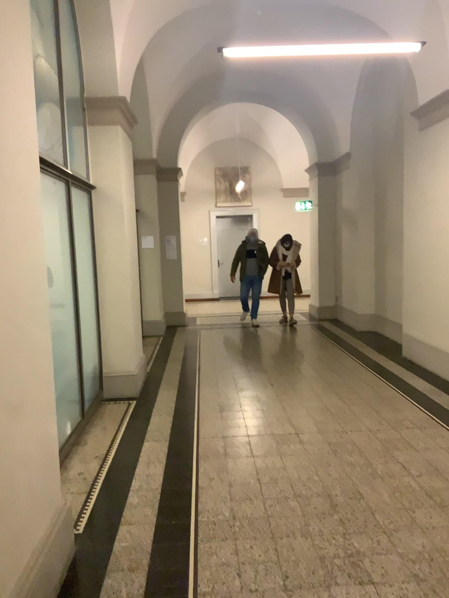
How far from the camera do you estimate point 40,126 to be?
12.4 feet

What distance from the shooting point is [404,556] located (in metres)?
2.45

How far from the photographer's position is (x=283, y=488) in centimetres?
317

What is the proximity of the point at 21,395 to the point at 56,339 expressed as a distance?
6.20ft

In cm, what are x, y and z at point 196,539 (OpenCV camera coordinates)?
(-14, 132, 266)

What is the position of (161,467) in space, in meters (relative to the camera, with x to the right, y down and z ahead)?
(-0.44, 1.23, 3.51)

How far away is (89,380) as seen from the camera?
191 inches

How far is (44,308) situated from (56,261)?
5.78 feet

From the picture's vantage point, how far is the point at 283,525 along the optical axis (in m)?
2.76

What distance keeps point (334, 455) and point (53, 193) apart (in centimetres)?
285

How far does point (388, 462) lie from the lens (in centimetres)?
346

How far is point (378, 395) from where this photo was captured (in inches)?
191

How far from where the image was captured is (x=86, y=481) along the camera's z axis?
3.32m

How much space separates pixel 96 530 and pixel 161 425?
1.56 meters

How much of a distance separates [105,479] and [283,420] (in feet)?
5.32

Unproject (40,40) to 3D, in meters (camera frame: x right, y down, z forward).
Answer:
(-1.32, -1.82, 3.59)

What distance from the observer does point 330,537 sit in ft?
8.65
